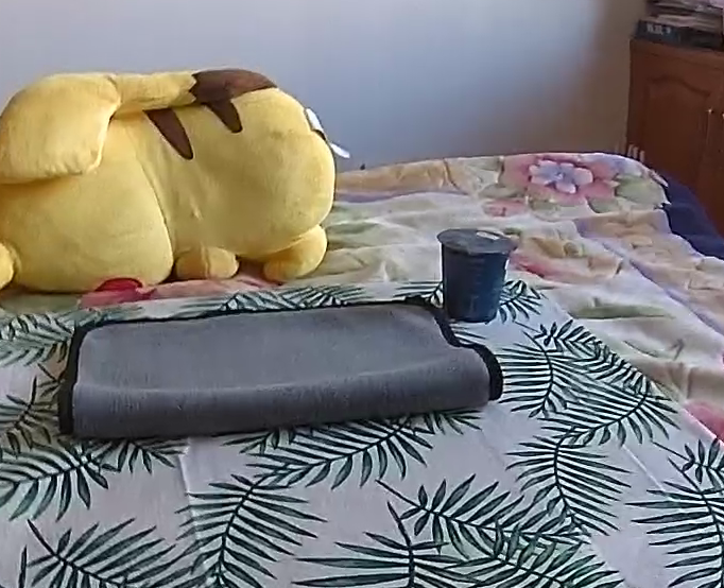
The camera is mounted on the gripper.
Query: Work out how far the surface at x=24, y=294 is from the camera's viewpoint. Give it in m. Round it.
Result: 0.72 m
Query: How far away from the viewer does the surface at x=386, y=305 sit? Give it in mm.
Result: 669 mm
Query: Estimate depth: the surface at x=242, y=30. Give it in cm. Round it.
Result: 169 cm
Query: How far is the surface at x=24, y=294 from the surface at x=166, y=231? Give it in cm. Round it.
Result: 15 cm
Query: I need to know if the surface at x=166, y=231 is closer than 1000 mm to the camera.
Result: yes
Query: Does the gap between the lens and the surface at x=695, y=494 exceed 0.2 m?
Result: yes
